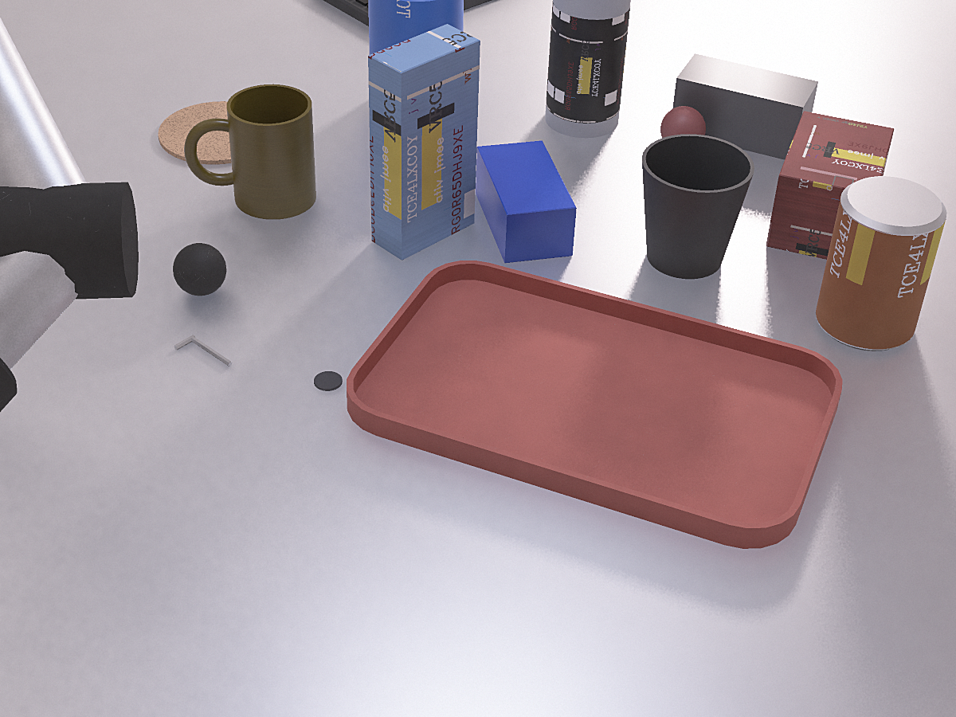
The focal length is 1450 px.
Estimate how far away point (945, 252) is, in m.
1.17
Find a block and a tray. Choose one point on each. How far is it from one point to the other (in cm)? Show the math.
Block: pixel (746, 103), depth ≈ 126.4 cm
Tray: pixel (601, 401), depth ≈ 101.0 cm
Offset across the image ≈ 29.3 cm
Depth offset = 126.4 - 101.0 = 25.4 cm
Straight-line distance = √(offset across the image² + depth offset²) = √(29.3² + 25.4²) = 38.8 cm
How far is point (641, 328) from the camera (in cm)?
107.6
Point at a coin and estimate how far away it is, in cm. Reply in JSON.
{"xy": [327, 381], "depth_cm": 102.0}
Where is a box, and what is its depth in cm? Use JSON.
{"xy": [822, 178], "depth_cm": 112.6}
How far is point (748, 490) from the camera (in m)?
0.94
